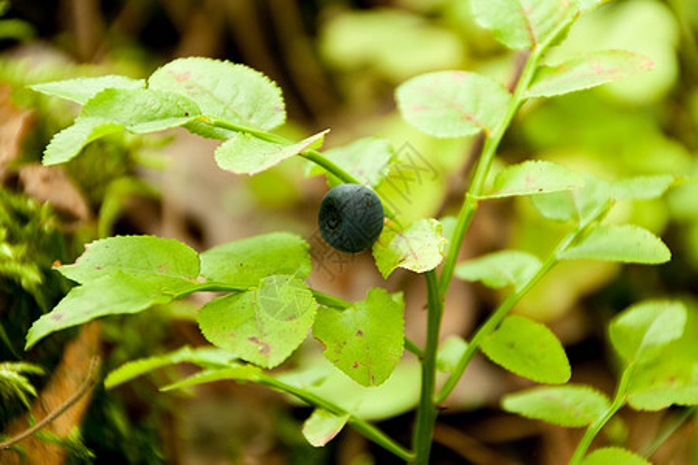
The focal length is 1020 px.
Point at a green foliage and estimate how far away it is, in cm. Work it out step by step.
Position in the image: (559, 405)
Opposite edges: (503, 402), (608, 406)
Size in pixels = √((608 - 503)² + (406 - 402)²) = 105 px
Physical size ≈ 1.5 cm
Depth = focal length · physical size / size in pixels = 1020 · 1.5 / 105 = 14.6 cm
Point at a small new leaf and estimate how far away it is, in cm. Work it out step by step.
Position in the image: (587, 72)
Opposite edges: (529, 87), (647, 58)
Size in pixels = √((647 - 529)² + (87 - 58)²) = 122 px
Physical size ≈ 1.5 cm
Depth = focal length · physical size / size in pixels = 1020 · 1.5 / 122 = 12.5 cm
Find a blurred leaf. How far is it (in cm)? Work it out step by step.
Position in the image: (96, 304)
Opposite edges: (27, 334), (152, 285)
Size in pixels = √((152 - 27)² + (334 - 285)²) = 134 px
Physical size ≈ 1.4 cm
Depth = focal length · physical size / size in pixels = 1020 · 1.4 / 134 = 10.7 cm
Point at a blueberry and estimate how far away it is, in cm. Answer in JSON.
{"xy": [351, 217], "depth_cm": 11.3}
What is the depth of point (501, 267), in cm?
14.5
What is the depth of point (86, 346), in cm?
16.1
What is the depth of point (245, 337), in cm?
10.8
